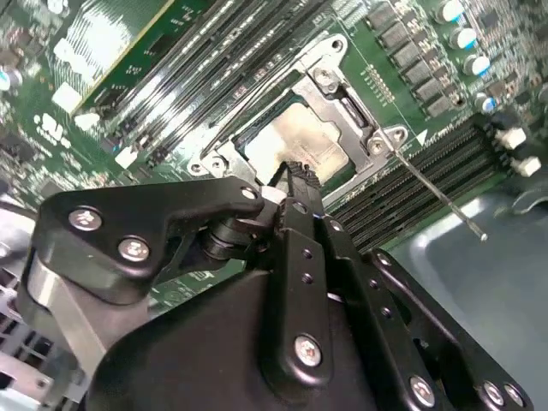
Input: From this vantage point, how far off is the thin metal locking lever located at (438, 193)? Measure in cm. Leave out the unit.
Output: 19.3
Input: distance the thin metal locking lever located at (438, 193) and the silver cpu cover located at (330, 86)
Measure in cm. Leave out the unit.
Output: 9.0
Input: Looking at this photo, would you say the spot at (54, 124) is nearer to the camera than the spot at (141, 326)?
Output: Nope.
Input: How far from the camera would you say the silver cpu cover located at (330, 86) is? Measure in cm. Leave out the unit.
Output: 16.1
Input: What's the camera's distance to the spot at (39, 196)? Measure in cm. Leave out the unit.
Output: 19.6
Input: Which is closer: the spot at (349, 196), the spot at (330, 22)?
Output: spot at (330, 22)
Input: The spot at (80, 330) or the spot at (324, 110): which one is nearer the camera?
Output: spot at (80, 330)
